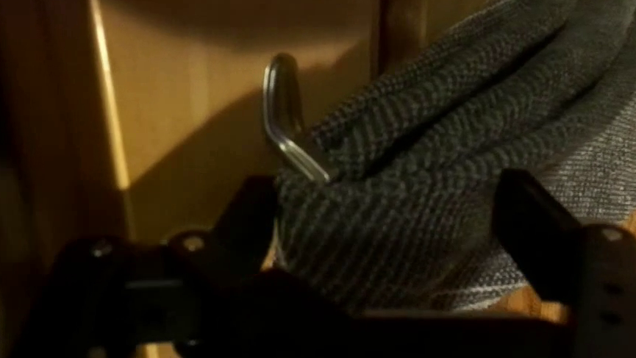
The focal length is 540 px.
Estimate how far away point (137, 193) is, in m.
0.128
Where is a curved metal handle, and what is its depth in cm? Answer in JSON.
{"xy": [281, 99], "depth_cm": 15.8}
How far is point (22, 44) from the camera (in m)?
0.103
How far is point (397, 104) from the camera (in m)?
0.179
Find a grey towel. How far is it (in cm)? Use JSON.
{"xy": [431, 201], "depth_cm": 15.3}
